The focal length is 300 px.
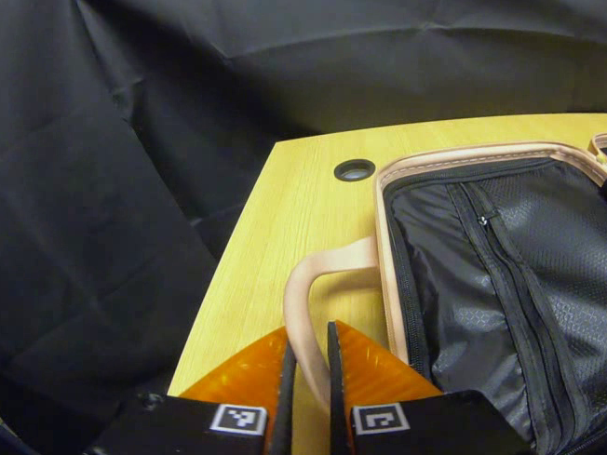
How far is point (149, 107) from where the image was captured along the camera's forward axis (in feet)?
1.365

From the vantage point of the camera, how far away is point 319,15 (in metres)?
0.316

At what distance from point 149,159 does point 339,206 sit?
348 mm

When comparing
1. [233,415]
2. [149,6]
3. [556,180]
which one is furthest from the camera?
[149,6]

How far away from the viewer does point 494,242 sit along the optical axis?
17.0cm

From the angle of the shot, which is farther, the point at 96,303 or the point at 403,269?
the point at 96,303

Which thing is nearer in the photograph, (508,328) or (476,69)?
(508,328)

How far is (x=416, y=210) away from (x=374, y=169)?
0.140 meters

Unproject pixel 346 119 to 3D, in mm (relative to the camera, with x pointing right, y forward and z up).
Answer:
(67, 432, 192)

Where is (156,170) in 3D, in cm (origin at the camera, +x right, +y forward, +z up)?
(-26.4, 47.4, 10.9)

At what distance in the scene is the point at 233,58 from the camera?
37.2 cm

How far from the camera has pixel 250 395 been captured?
3.41 inches

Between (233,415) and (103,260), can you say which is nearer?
(233,415)

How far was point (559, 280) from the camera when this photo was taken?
13.2cm

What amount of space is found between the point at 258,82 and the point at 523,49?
44.1cm

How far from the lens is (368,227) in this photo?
0.245 m

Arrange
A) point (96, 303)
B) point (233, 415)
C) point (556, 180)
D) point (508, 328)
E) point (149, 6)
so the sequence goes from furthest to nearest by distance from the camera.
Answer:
1. point (96, 303)
2. point (149, 6)
3. point (556, 180)
4. point (508, 328)
5. point (233, 415)

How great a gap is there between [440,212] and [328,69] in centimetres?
31.3

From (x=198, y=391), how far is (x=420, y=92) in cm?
47.0

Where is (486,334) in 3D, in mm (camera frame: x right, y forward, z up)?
(97, 128, -69)

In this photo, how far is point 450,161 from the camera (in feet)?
0.717

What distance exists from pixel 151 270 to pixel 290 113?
0.393m

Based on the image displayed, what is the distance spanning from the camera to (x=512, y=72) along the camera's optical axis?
0.318 meters
